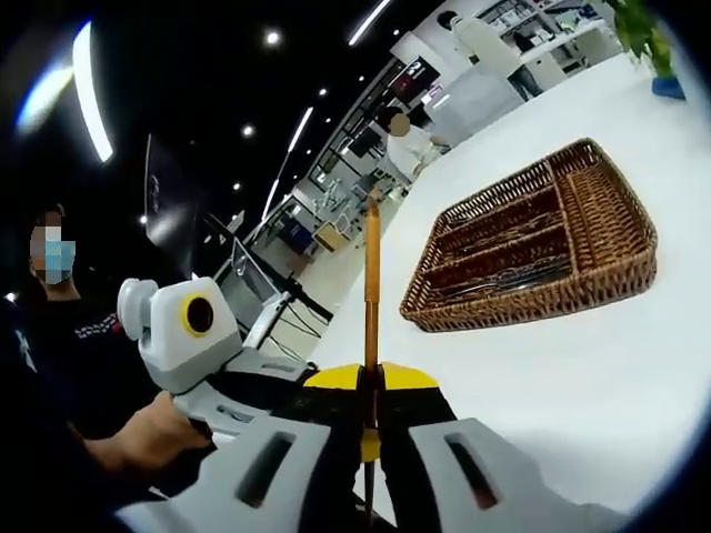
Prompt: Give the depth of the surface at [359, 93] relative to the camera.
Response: About 433.9 cm

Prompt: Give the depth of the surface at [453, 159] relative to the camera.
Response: About 85.5 cm

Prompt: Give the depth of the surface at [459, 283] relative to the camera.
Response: About 35.2 cm

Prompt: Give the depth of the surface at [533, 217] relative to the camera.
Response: About 28.7 cm

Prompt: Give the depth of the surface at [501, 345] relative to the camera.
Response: About 22.3 cm

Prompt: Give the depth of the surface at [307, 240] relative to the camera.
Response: About 533.4 cm

